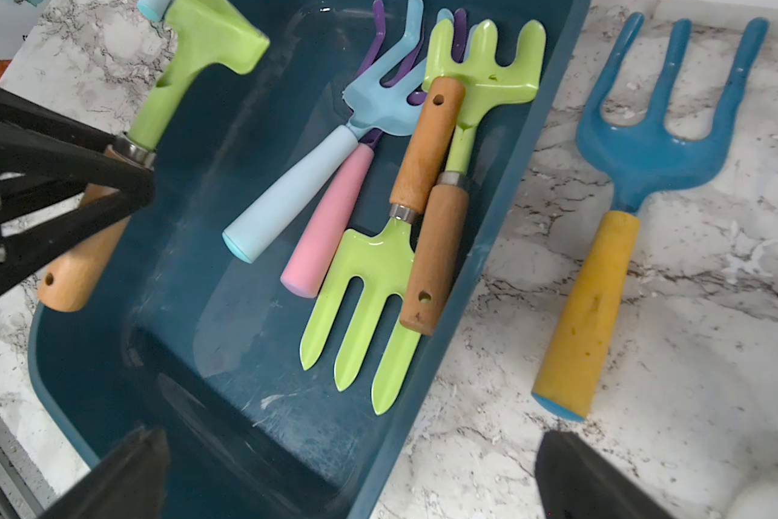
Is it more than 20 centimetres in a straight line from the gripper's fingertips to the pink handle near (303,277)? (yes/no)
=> No
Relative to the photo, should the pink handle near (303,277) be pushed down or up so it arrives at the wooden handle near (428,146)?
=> Up
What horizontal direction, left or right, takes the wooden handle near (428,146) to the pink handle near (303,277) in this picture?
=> Left
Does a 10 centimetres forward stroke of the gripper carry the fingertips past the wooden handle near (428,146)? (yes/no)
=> No
